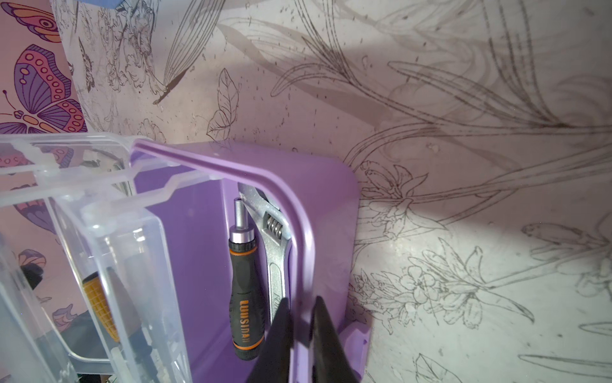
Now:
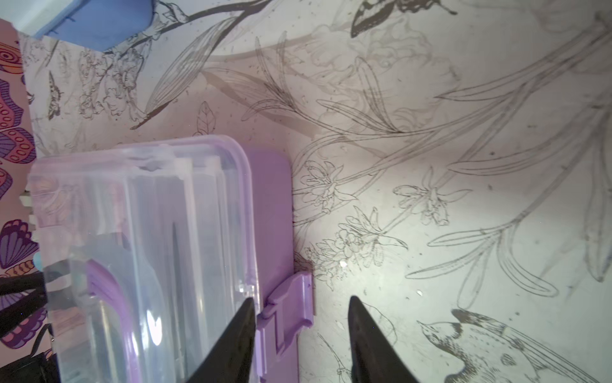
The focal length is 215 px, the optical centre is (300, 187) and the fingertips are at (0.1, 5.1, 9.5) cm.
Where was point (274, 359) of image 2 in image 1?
out of view
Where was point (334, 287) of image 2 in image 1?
[394, 331]
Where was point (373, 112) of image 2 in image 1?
[504, 84]
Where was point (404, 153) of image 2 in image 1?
[564, 166]
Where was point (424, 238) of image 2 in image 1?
[574, 316]
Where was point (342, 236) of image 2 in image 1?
[413, 274]
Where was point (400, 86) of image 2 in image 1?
[585, 28]
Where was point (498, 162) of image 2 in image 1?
out of view
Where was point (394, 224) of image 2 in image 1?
[513, 280]
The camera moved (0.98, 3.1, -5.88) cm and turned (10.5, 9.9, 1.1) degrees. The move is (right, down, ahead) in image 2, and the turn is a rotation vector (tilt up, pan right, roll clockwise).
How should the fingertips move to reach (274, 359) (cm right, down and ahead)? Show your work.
In image 1: out of view, so can't triangulate
Depth ≈ 15.7 cm
Right of the camera ≈ -1.9 cm
Down from the camera ≈ 11.7 cm
Offset = (right, down, depth) - fingertips = (-1.9, 11.7, 15.7) - (0.1, 5.1, 9.5) = (-2.0, 6.6, 6.2) cm
If I closed now, would that point be between the fingertips? no
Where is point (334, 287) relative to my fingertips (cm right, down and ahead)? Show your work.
In image 1: (394, 331)
Lens distortion: small
Corrected for the turn = (394, 331) rotated by (-10.5, -9.9, -1.1) degrees = (366, 383)
Shift in y = 383 - 287 = 96 px
Pixels from centre = 383 - 187 = 196 px
Depth = (focal length × move down - pixels from centre × move ahead) / shift = (215 × 3.1 - 196 × (-5.88)) / 96 = (666.5 - (-1152.48)) / 96 = 1818.98 / 96 = 18.9 cm
Right of the camera ≈ 3.0 cm
Down from the camera ≈ 8.2 cm
Offset = (right, down, depth) - fingertips = (3.0, 8.2, 18.9) - (0.1, 5.1, 9.5) = (2.9, 3.1, 9.4) cm
If I closed now, would that point be between the fingertips? no
